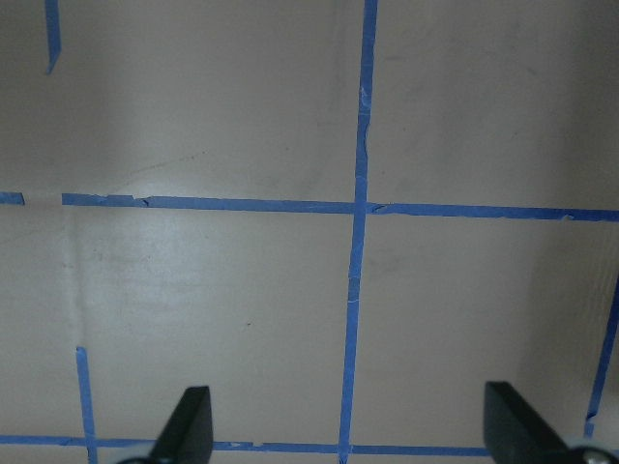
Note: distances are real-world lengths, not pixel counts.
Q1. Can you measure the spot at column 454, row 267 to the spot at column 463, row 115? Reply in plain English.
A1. From the spot at column 454, row 267 to the spot at column 463, row 115 it is 5.1in.

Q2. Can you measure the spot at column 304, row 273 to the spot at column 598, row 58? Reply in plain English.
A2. From the spot at column 304, row 273 to the spot at column 598, row 58 it is 11.5in.

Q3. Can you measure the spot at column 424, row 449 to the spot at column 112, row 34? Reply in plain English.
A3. From the spot at column 424, row 449 to the spot at column 112, row 34 it is 18.1in.

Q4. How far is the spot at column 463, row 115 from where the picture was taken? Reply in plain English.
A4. Measured from the camera, the spot at column 463, row 115 is 14.2in away.

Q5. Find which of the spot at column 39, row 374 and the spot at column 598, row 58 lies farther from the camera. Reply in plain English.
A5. In this photo, of the spot at column 39, row 374 and the spot at column 598, row 58, the more distant one is the spot at column 39, row 374.

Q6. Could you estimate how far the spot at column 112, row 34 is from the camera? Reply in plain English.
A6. In this image, the depth of the spot at column 112, row 34 is roughly 13.6in.

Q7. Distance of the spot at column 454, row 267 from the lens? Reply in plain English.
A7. The spot at column 454, row 267 lies at roughly 15.5in from the camera.

